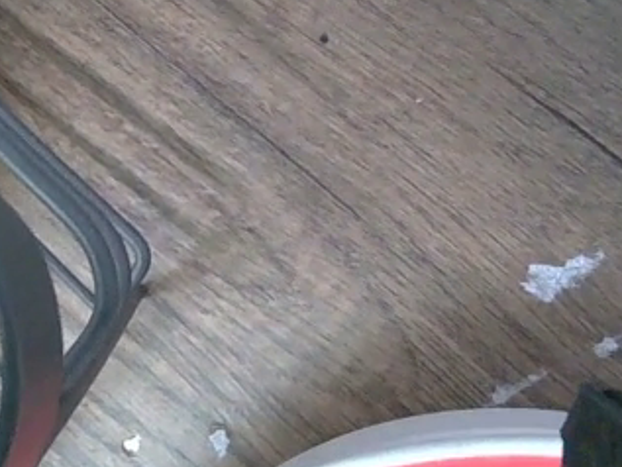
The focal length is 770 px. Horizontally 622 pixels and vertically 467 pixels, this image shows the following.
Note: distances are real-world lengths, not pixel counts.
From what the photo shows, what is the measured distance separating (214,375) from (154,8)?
9.2 cm

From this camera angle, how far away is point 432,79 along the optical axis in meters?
0.176

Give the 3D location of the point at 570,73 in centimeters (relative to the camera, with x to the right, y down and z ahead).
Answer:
(5.5, -3.5, 17.2)

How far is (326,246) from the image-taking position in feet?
0.599

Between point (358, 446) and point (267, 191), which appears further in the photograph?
point (267, 191)

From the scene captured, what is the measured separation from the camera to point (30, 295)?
7.5cm

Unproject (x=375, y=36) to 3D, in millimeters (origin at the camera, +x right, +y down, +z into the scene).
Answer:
(15, -46, 177)

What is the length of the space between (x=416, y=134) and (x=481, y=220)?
0.078 feet

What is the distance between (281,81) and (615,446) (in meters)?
0.114

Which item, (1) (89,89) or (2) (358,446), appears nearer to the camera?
(2) (358,446)

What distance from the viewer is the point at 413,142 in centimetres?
17.8

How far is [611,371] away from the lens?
0.176 metres

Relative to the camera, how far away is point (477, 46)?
174mm

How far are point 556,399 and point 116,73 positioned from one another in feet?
0.414

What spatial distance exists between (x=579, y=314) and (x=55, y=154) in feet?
0.422

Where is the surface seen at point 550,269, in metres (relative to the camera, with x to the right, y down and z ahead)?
(0.051, 0.007, 0.176)

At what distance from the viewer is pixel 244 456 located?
0.190 metres

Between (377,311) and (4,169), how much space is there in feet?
0.335

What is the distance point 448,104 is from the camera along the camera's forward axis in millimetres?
176

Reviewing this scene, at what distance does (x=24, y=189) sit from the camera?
19.3 cm

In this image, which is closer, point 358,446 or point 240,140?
point 358,446
